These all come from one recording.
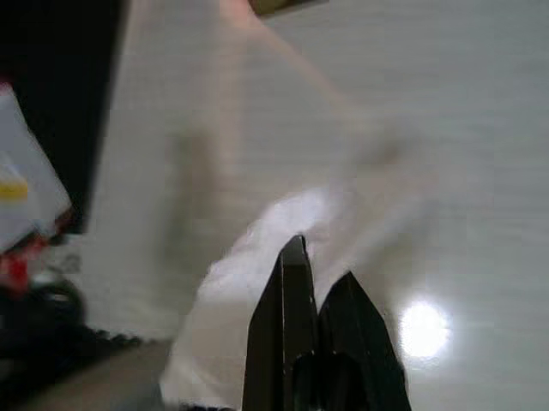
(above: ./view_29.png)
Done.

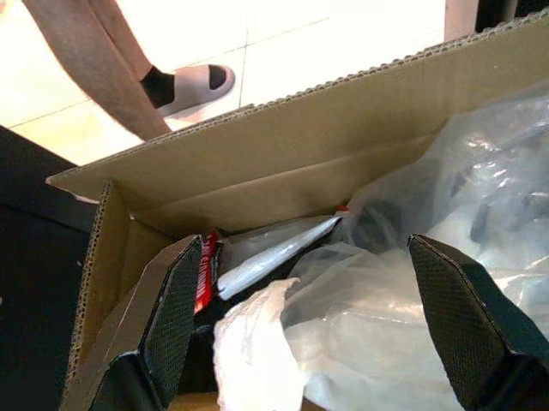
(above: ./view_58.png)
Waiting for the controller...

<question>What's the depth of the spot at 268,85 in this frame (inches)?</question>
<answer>32.1 inches</answer>
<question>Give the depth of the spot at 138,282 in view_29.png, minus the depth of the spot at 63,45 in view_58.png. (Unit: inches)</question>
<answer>10.1 inches</answer>
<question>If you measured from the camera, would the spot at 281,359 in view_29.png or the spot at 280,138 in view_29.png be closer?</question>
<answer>the spot at 281,359 in view_29.png</answer>
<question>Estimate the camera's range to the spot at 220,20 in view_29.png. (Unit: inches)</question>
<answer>33.5 inches</answer>
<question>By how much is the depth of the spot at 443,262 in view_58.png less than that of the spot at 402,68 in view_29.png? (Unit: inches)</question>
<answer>28.4 inches</answer>
